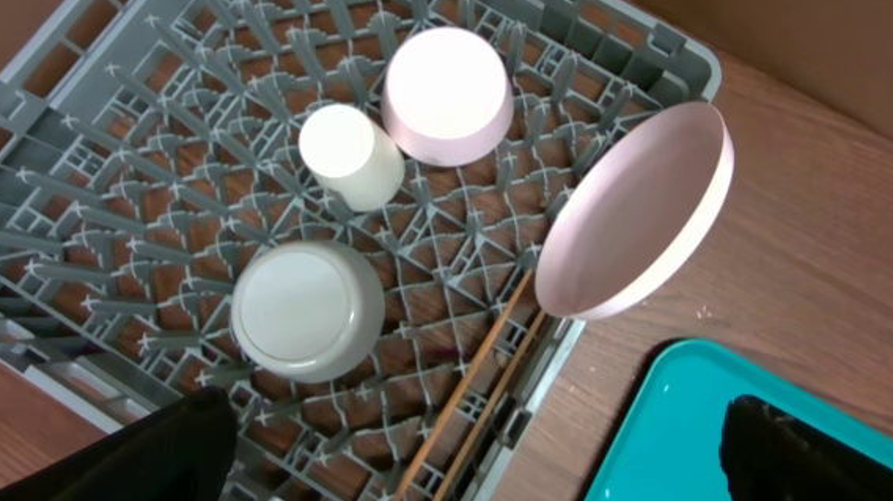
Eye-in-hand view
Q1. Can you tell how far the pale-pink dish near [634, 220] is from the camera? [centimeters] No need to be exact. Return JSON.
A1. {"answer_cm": 39}

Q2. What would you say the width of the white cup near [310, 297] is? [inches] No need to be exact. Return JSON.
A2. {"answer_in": 4}

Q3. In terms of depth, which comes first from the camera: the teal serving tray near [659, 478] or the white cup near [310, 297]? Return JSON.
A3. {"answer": "white cup"}

